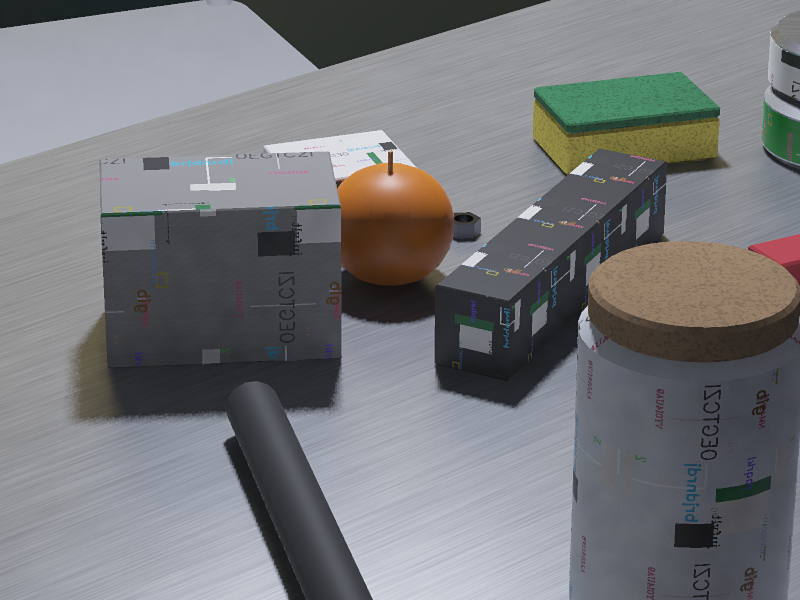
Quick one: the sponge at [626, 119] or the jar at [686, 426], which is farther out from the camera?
The sponge

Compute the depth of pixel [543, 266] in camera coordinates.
About 1.36m

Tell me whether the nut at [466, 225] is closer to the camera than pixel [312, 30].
Yes

